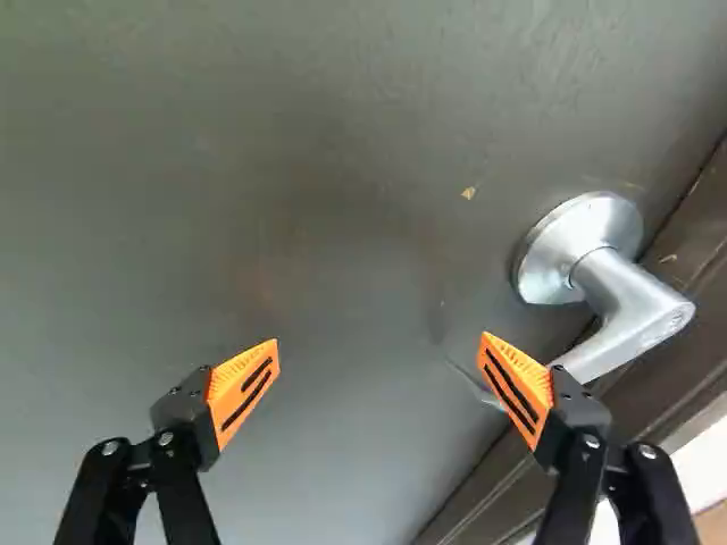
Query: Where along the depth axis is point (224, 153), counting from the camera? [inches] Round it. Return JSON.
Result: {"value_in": 5}
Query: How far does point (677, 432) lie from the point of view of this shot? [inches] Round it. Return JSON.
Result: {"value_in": 7}
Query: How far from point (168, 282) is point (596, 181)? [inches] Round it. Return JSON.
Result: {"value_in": 11}
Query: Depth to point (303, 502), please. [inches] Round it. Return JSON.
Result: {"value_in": 14}
